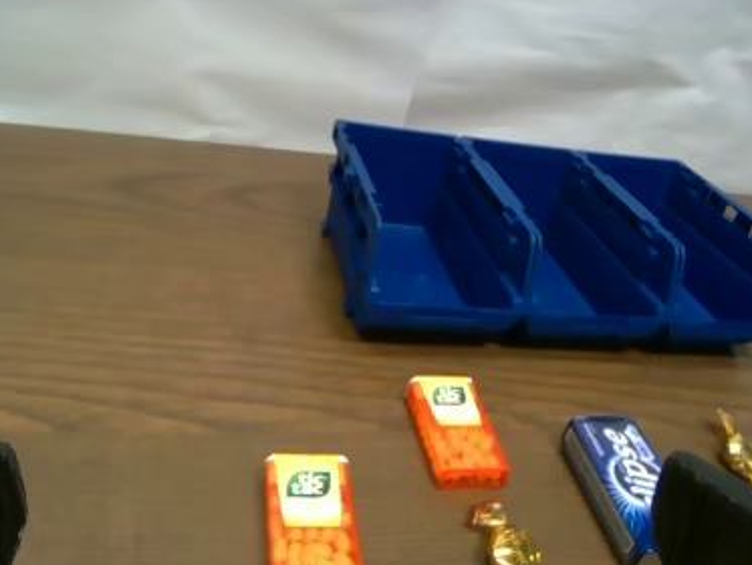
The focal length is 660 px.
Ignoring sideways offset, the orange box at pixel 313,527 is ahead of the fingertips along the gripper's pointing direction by five inches.
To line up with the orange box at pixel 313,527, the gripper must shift left.
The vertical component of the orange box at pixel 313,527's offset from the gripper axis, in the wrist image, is six inches down.
